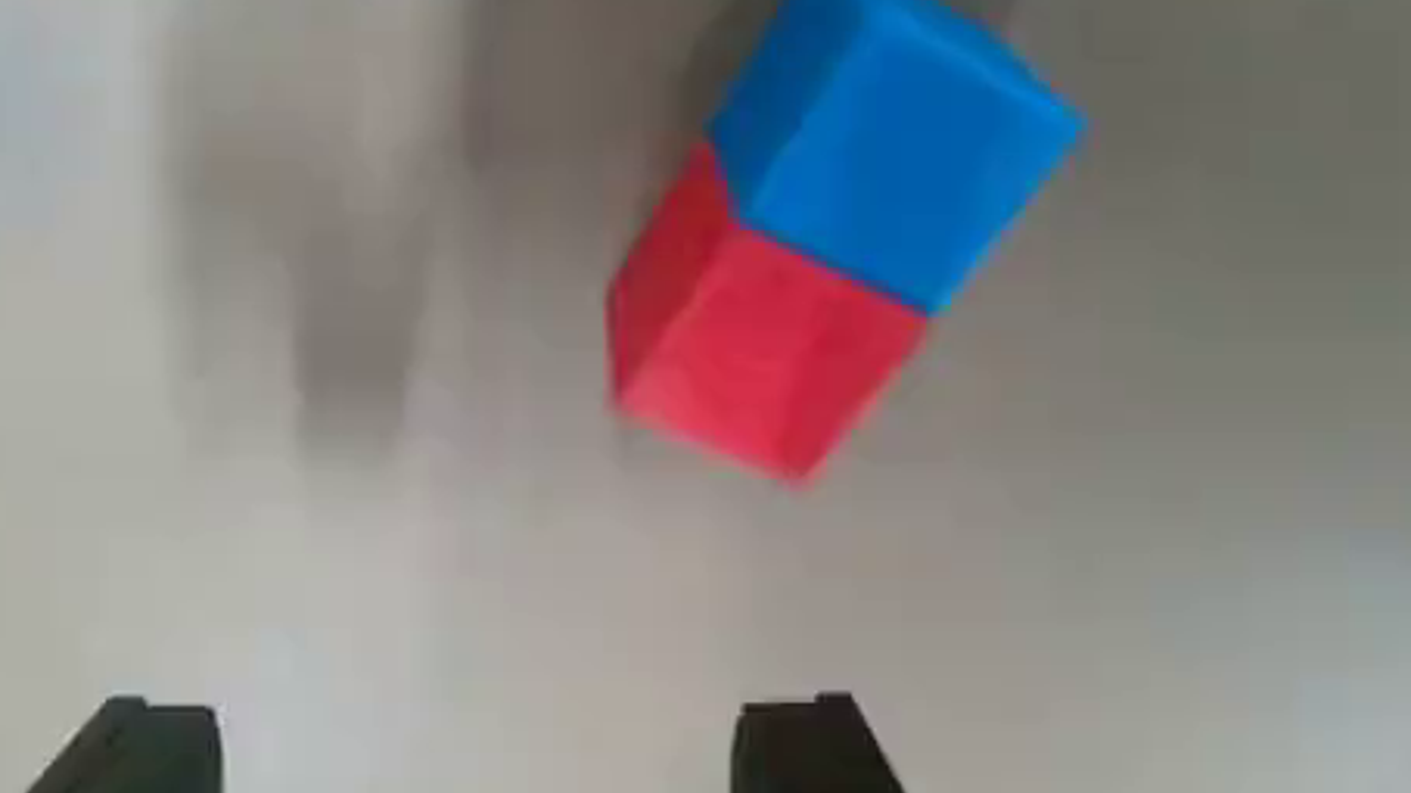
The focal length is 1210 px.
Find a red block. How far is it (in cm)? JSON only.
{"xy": [750, 346], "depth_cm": 17.1}
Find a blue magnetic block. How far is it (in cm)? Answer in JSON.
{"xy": [881, 135], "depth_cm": 15.6}
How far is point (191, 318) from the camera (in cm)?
21.0
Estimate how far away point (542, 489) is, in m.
0.230
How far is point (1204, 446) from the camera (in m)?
0.228
